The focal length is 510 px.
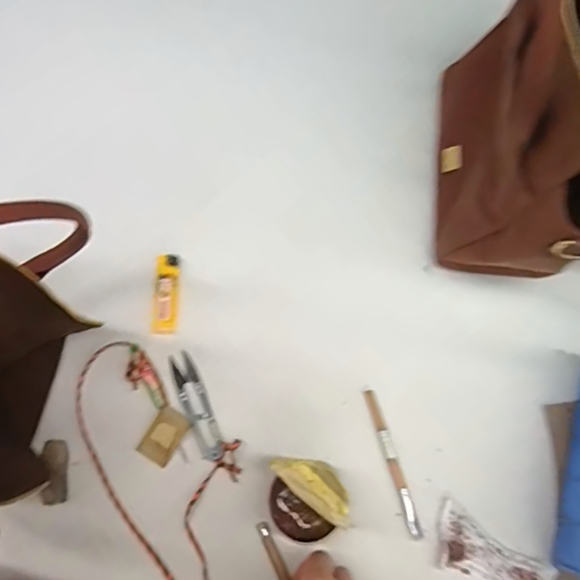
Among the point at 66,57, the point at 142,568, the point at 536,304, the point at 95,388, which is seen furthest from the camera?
the point at 66,57

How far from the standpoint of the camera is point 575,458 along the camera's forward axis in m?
0.44

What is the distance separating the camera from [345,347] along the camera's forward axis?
509mm

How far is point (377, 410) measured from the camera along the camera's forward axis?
0.47 metres

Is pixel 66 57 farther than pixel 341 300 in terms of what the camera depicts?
Yes

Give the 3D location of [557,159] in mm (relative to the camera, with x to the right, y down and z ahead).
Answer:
(193, -94, 367)

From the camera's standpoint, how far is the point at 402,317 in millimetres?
530

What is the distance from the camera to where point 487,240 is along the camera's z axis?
1.462 feet

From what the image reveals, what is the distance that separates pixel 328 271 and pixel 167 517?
28.3 centimetres

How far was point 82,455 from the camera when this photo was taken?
44.7cm

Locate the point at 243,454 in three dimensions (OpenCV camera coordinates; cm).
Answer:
(-4.1, 14.5, 44.9)

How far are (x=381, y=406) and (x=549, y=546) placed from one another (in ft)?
0.59

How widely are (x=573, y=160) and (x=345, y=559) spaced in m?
0.36

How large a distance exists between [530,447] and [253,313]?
0.29 metres

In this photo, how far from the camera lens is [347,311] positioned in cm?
53.1

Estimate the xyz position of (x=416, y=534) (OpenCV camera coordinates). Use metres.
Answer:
(0.108, 0.209, 0.435)

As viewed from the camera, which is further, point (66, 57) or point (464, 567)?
point (66, 57)

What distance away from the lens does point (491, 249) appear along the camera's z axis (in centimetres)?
44.2

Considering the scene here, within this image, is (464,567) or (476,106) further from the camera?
(476,106)

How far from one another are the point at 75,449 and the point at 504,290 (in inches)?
17.43

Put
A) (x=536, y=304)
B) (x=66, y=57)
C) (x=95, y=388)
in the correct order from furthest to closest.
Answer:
(x=66, y=57) > (x=536, y=304) > (x=95, y=388)

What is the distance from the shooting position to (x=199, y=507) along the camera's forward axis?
0.43m

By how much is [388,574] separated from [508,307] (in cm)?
28.0
